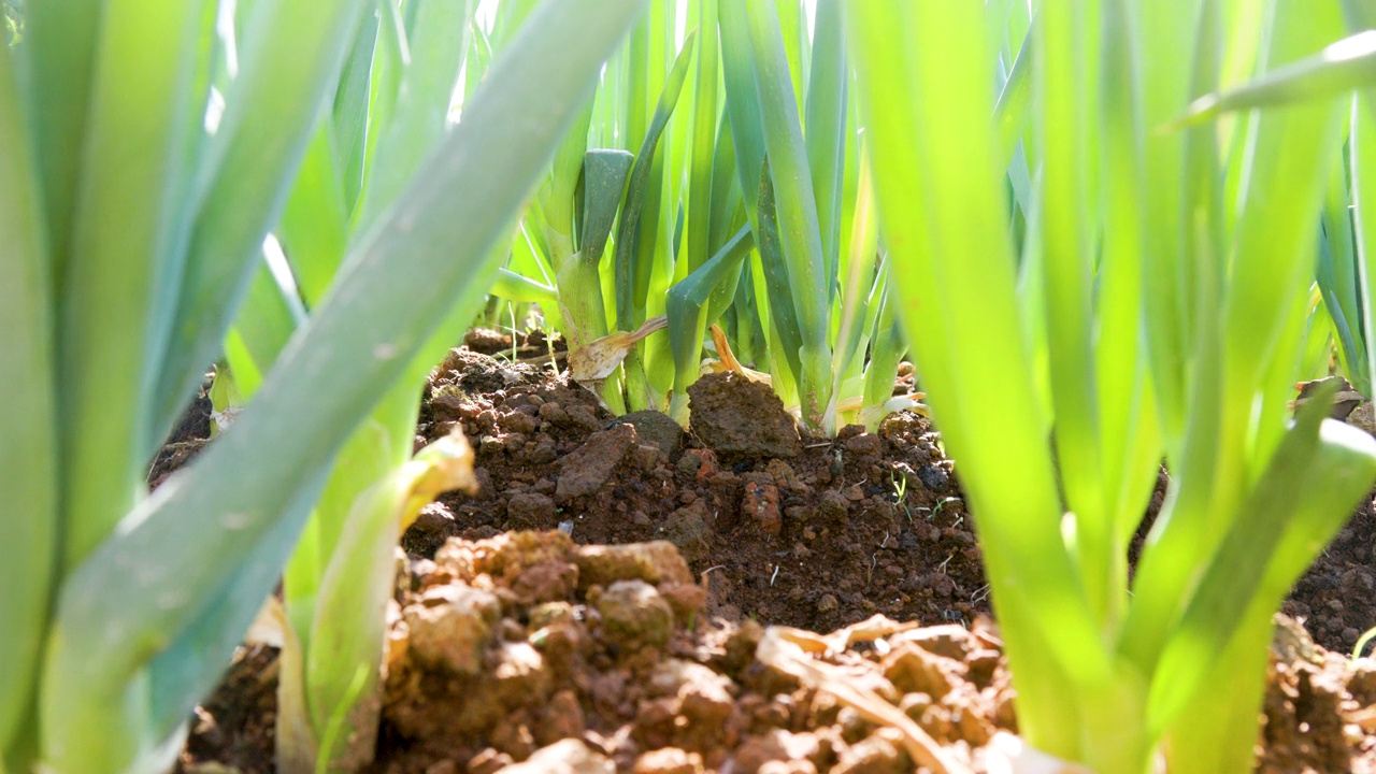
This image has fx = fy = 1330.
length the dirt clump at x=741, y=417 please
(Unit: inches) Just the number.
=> 2
